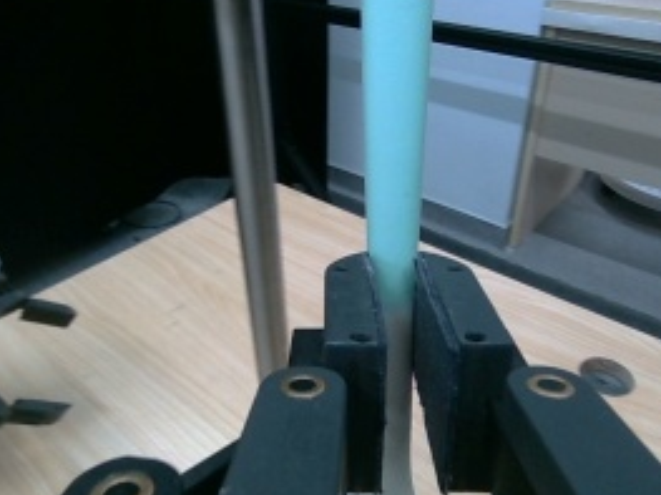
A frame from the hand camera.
what's the real distance the spot at <31, 227> to the spot at <659, 11> -> ~5.3 ft.
Compared with the spot at <659, 11>, is the spot at <104, 131> farther from the camera? -> Yes.
Is the gap between the camera and the spot at <3, 468> smaller than 0.8 ft? -> No.
Is the gap between the camera and the spot at <350, 81> smaller than 3 ft? -> No.
depth from camera for the spot at <209, 340> -> ~1.9 ft.
What is the distance between the camera and the spot at <584, 365>? -> ~1.7 ft.
distance from the spot at <104, 131> to the spot at <3, 468>? -> ~4.1 ft.
